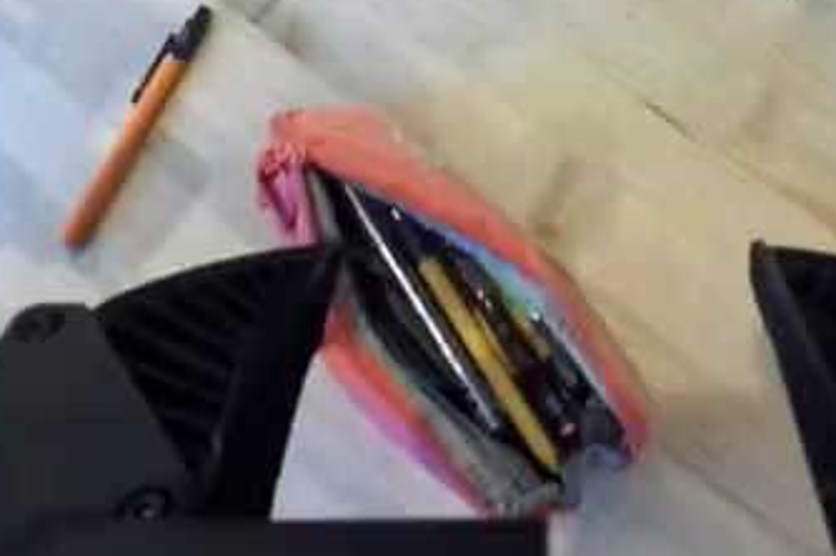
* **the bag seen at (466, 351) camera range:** 41.3 cm.
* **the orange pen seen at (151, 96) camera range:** 48.8 cm.
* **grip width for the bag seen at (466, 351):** 9.8 cm.
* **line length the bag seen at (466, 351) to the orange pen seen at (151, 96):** 22.5 cm.
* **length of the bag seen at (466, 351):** 19.7 cm.
